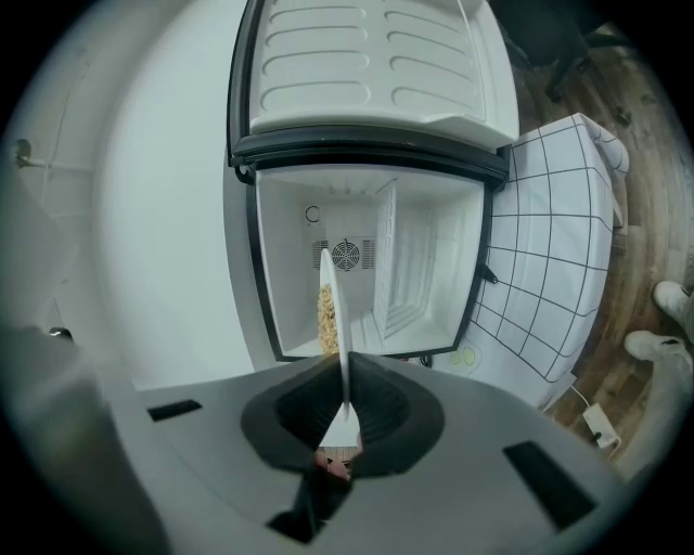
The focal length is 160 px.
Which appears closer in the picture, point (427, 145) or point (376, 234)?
point (427, 145)

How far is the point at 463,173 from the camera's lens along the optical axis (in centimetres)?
20.9

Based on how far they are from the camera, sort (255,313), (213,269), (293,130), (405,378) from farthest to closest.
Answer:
(255,313) → (213,269) → (293,130) → (405,378)

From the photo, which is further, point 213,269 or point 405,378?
point 213,269

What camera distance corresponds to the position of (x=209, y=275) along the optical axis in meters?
0.488

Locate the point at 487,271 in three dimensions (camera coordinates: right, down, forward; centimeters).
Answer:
(30.2, -0.8, 29.1)

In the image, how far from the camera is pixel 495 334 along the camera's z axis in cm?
28.1

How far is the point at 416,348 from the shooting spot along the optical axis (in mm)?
351

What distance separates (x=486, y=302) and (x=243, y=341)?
79.6 cm

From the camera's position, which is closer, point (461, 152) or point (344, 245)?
point (461, 152)

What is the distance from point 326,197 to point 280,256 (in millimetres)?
212

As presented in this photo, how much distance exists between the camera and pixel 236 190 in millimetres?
501

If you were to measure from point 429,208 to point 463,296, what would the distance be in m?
0.259

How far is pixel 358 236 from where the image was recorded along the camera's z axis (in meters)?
0.459

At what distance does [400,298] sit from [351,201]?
0.335 meters

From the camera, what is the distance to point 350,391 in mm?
97

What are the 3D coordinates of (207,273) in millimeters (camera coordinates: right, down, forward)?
(-505, -6, 486)

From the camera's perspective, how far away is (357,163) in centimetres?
21.5

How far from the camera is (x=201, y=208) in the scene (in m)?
0.431

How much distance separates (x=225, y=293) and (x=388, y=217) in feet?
1.924

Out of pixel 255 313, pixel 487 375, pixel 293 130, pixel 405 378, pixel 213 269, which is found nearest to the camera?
pixel 405 378

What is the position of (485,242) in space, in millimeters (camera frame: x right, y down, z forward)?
(281, -68, 274)

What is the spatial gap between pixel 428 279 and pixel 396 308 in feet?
0.448
